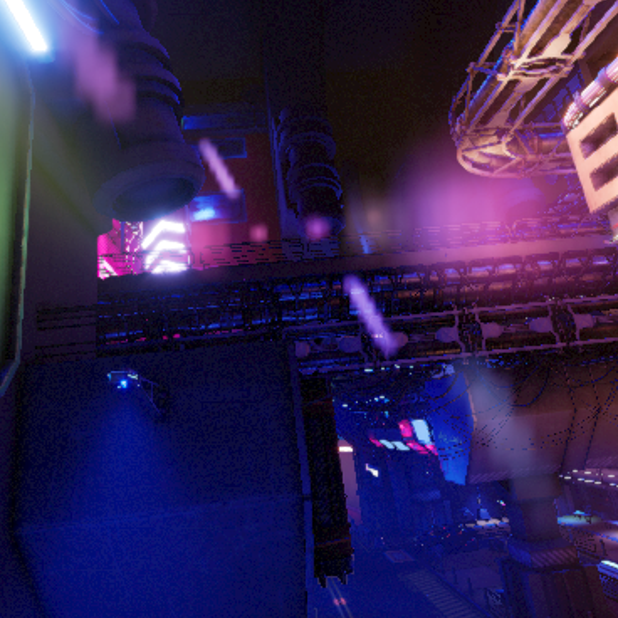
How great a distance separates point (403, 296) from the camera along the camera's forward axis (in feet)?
93.3

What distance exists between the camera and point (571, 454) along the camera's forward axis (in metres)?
33.5

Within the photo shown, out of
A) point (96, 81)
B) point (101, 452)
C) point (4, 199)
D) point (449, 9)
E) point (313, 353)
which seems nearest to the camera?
point (4, 199)

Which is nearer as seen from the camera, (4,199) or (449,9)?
(4,199)

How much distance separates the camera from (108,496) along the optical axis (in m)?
9.67

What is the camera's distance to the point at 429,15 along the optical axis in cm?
7498

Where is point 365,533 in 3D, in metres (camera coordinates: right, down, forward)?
(5.52, 22.25, 59.26)

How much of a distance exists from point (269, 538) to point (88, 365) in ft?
15.0

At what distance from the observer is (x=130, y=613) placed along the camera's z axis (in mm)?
11058

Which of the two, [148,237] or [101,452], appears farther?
[148,237]

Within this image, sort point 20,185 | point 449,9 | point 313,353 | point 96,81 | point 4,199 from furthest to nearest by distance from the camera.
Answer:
point 449,9 → point 313,353 → point 96,81 → point 20,185 → point 4,199

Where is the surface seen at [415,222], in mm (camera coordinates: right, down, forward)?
(15618, -13290, 79325)

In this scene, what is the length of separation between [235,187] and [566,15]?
61398 mm

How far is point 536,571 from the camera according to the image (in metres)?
32.8

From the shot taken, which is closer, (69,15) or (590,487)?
(69,15)

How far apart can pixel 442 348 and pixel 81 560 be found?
2146 centimetres

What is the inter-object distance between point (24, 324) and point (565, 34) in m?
19.5

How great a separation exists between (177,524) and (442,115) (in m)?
76.5

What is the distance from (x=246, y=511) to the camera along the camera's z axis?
9987mm

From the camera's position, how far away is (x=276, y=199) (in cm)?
7542

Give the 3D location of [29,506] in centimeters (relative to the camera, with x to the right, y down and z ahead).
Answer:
(-478, 327, 950)

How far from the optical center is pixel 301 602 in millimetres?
11671

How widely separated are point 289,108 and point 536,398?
52377 mm
